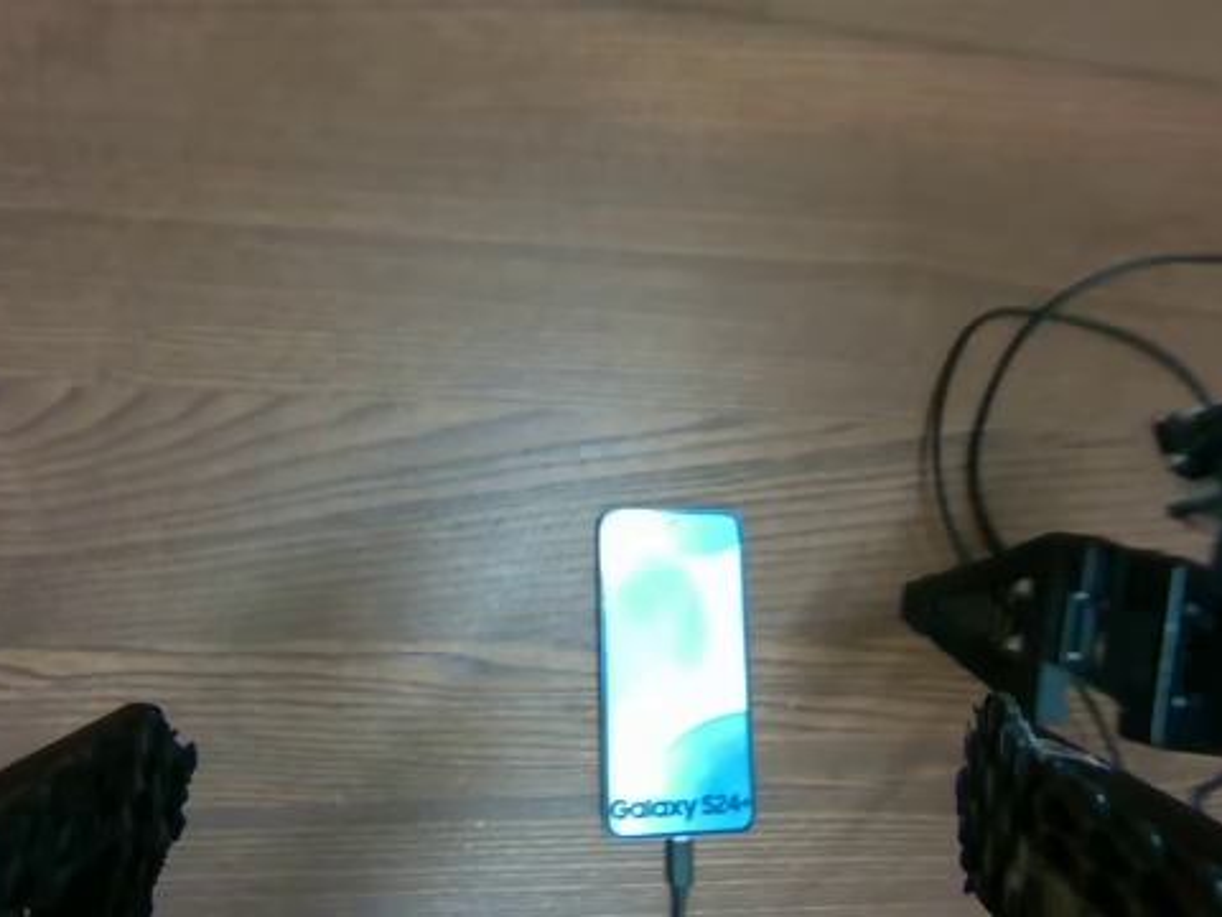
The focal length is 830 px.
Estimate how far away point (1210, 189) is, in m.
0.556
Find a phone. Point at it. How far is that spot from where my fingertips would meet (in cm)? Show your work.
Where the fingertips would meet: pixel (574, 752), depth ≈ 9.5 cm
Phone: pixel (673, 648), depth ≈ 41.5 cm
Forward = object depth − fingertip depth = 41.5 − 9.5 = 32.0 cm
Right of the fingertips ≈ 4.6 cm
Down from the fingertips ≈ 6.1 cm
Distance = √(forward² + right² + down²) = √(32.0² + 4.6² + 6.1²) = 32.9 cm
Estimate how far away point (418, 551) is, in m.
0.409
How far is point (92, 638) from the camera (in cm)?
37.3
